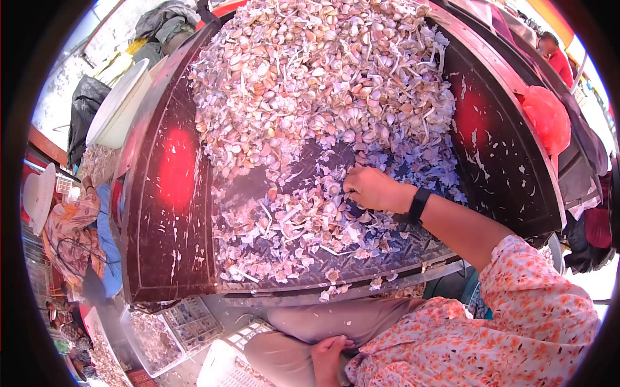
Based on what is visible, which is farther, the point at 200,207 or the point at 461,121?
the point at 200,207

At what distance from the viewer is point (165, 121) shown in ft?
0.946

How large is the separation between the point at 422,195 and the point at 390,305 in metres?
0.269

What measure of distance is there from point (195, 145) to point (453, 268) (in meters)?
0.660

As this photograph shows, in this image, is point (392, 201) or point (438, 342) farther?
point (392, 201)

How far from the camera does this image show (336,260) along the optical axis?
0.375 m

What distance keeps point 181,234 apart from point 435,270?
522 mm

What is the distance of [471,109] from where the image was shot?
26.6cm

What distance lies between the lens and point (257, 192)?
0.442m

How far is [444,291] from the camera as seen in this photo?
53.6 centimetres

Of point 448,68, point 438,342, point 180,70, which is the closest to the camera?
point 438,342

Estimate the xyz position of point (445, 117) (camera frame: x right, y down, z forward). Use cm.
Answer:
(25.4, -18.1, 32.8)

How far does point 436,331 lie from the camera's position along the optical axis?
238mm

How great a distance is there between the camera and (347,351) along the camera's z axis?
0.365 m

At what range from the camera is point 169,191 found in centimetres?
29.8

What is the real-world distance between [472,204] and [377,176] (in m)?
0.237

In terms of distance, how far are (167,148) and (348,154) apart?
397 millimetres

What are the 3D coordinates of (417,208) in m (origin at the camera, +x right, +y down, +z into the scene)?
(0.148, 0.007, 0.288)

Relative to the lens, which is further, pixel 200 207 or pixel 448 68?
pixel 200 207

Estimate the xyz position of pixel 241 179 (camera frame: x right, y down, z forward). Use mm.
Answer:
(-201, -60, 456)

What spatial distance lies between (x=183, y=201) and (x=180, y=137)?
0.145 meters

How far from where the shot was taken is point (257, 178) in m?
0.452

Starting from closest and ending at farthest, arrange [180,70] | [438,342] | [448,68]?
1. [438,342]
2. [448,68]
3. [180,70]
